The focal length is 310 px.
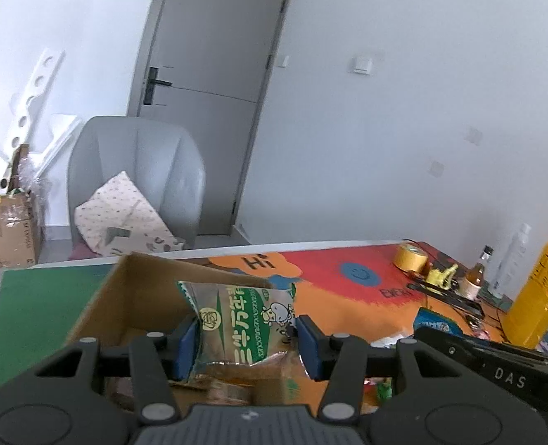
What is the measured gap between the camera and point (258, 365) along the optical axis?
125mm

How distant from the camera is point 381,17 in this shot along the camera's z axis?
1159 mm

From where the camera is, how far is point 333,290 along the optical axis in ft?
1.73

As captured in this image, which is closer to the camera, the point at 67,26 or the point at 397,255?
the point at 397,255

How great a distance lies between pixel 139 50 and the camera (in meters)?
1.43

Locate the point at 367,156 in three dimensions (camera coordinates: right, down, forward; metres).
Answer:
(0.415, -0.294, 1.298)

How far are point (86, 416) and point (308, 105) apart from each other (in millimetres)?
1730

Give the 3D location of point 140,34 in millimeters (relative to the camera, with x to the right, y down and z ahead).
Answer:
(-723, -1094, 1388)

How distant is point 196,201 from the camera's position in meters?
1.01

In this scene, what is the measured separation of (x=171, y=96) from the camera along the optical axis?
1666mm

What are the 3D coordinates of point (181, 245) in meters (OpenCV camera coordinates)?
(-0.300, 0.073, 0.964)

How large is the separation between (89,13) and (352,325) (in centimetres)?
186.9

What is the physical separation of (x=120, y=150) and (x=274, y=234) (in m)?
1.13

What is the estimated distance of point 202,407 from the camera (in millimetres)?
56

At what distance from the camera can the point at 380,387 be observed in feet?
1.01

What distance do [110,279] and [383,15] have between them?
5.036 ft

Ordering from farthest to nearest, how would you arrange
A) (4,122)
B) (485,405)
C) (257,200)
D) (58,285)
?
(257,200) → (4,122) → (58,285) → (485,405)

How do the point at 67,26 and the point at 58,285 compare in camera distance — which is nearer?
the point at 58,285

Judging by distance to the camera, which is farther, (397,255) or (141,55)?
(141,55)

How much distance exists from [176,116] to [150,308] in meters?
1.68

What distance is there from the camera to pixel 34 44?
3.473 ft

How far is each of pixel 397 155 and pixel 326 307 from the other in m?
0.91

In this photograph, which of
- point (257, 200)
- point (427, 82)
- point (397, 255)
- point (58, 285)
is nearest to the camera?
point (58, 285)
